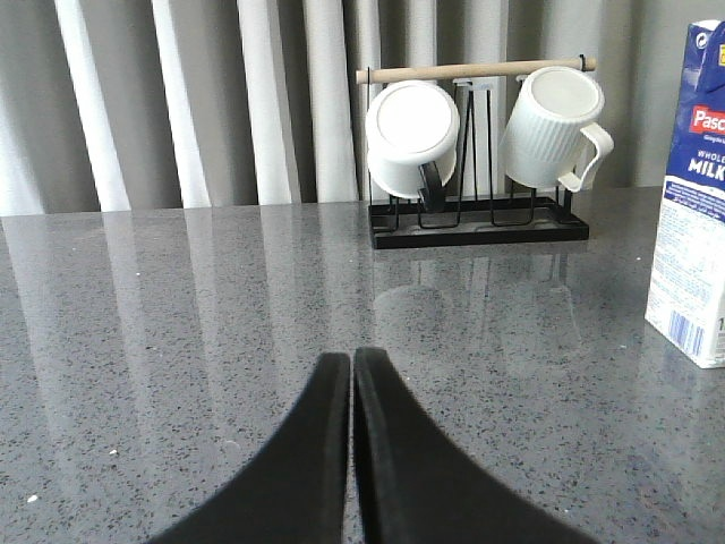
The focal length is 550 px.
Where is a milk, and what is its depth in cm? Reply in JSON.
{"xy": [693, 193], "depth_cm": 34.7}
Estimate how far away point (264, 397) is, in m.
0.335
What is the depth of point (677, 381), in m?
0.330
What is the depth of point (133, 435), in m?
0.309
